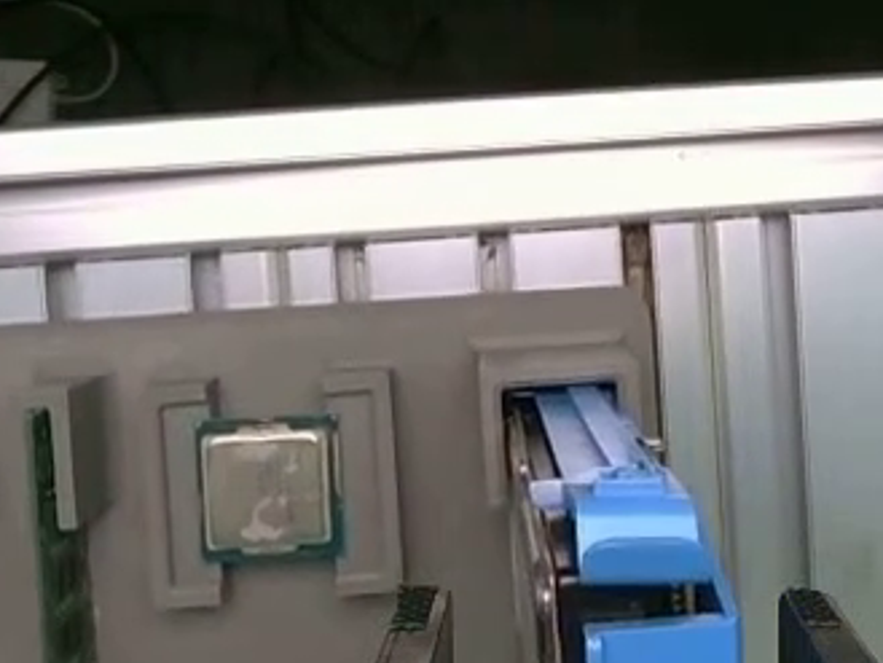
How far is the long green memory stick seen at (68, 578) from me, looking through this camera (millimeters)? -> 268
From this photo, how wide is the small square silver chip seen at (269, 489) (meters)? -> 0.03
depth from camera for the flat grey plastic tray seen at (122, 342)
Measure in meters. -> 0.28
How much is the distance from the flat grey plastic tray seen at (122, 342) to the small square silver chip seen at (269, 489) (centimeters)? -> 6
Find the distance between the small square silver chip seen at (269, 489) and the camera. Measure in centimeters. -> 27
